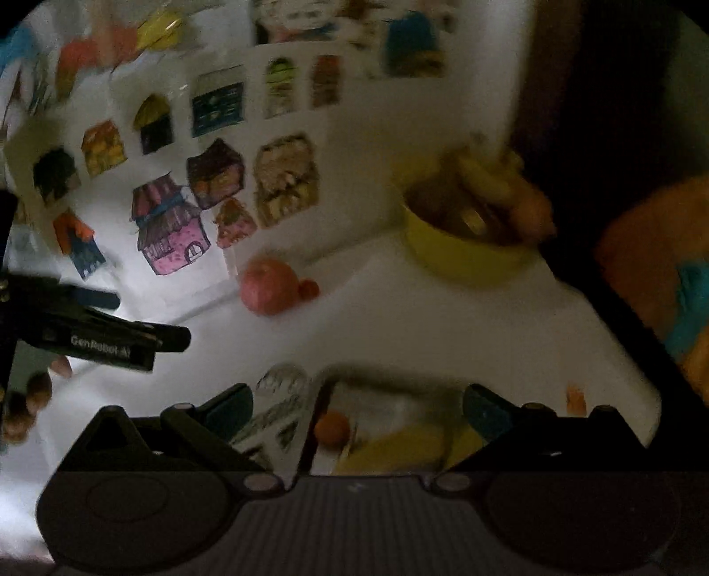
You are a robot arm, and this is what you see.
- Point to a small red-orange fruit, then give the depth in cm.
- (309, 289), 39 cm
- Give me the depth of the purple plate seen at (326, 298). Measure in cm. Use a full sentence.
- There isn't a purple plate in this view.
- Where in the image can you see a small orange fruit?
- (332, 427)
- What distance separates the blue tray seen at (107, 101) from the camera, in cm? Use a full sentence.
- I can't tell, because I don't see any blue tray.
